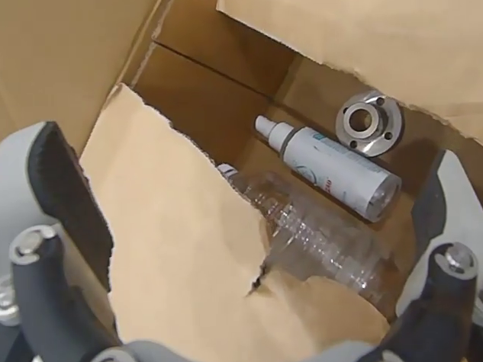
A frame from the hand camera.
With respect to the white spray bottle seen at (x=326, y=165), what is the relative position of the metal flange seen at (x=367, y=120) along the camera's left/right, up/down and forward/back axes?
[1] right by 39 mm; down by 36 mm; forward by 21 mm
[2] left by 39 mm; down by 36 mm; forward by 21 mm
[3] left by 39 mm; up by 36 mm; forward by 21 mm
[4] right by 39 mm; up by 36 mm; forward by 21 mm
[4]
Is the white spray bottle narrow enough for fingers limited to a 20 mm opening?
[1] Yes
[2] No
[2]
